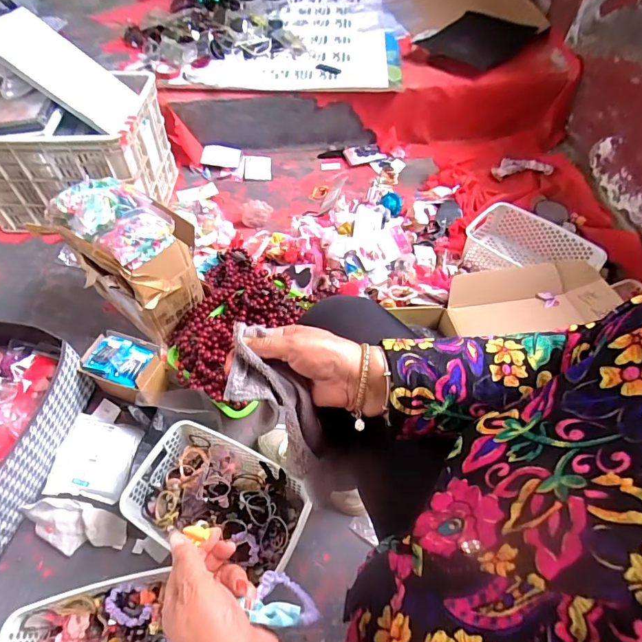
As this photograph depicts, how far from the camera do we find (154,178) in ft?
4.030

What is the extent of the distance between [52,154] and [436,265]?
3.386ft

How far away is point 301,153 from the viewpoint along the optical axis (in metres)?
1.496

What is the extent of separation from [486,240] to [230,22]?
1.287 meters

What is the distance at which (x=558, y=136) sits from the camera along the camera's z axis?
1.518 m

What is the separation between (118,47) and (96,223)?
130.5cm

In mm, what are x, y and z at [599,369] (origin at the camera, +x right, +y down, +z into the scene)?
(154, 28, 247)

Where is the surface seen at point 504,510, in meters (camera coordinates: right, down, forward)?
(0.100, 0.106, 0.237)

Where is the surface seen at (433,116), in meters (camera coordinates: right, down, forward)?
(0.367, -0.682, 1.466)

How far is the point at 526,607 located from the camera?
0.187 meters

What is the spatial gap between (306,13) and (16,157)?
1.425 m

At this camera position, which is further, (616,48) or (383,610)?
(616,48)

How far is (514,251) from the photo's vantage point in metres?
1.224

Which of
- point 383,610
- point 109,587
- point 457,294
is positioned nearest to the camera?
point 383,610

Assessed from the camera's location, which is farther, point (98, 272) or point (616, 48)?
point (616, 48)

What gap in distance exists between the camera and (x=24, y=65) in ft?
3.310

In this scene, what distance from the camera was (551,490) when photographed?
227 mm

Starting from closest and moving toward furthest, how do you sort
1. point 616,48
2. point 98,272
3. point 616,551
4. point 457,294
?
1. point 616,551
2. point 98,272
3. point 457,294
4. point 616,48

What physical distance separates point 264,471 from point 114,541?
0.979 feet

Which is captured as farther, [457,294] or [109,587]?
[457,294]

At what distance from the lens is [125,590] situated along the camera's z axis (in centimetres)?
58.7

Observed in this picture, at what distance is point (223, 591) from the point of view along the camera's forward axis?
0.296 meters

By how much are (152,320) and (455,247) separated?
0.835 metres
